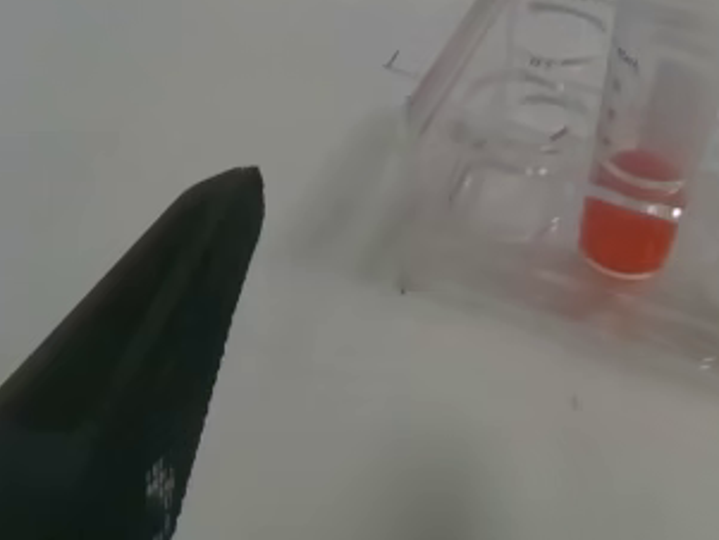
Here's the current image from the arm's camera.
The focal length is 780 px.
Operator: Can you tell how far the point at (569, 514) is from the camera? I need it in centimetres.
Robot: 20.4 centimetres.
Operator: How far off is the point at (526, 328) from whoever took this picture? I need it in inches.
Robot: 9.5 inches.
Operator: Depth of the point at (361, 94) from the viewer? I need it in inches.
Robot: 12.4 inches.
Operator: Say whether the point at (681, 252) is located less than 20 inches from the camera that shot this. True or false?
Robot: True.
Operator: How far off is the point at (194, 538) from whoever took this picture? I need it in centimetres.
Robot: 21.0 centimetres.
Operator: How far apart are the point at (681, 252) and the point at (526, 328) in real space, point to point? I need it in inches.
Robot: 2.3 inches.
